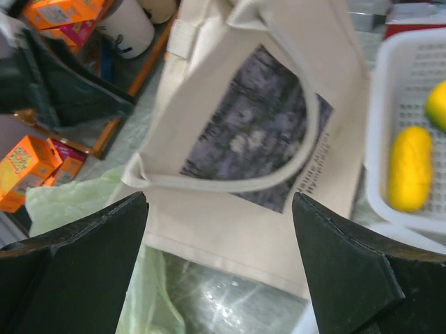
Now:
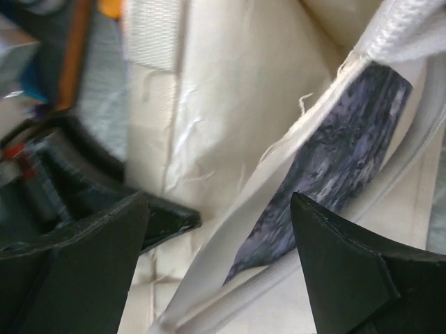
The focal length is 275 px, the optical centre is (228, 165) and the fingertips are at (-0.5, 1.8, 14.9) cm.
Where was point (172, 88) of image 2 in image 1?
[184, 67]
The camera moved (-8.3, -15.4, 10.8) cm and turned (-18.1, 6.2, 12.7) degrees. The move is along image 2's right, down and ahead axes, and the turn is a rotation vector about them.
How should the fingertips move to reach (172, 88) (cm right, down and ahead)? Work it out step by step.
Same point in image 1: (184, 67)
Lens distortion: small
Without the rotation = (184, 67) rotated by (18.1, -6.2, -12.7) degrees = (105, -32)
Shift in y = -32 - 88 = -120 px
Pixels from centre = -32 - 165 = -197 px
Depth = (focal length · move down - pixels from centre · move ahead) / shift = (275 · (-15.4) - (-197) · 10.8) / (-120) = (-4235 - (-2127.6)) / (-120) = -2107.4 / (-120) = 17.6 cm
Right of the camera = (x - centre x) · depth / focal length = (172 - 228) · 17.6 / 275 = -3.6 cm
Down from the camera = (y - centre y) · depth / focal length = (88 - 165) · 17.6 / 275 = -4.9 cm
From the fingertips = (right, down, depth) - fingertips = (-3.6, -4.9, 17.6) - (-0.5, 1.8, 14.9) = (-3.1, -6.7, 2.7) cm
Between the fingers? no
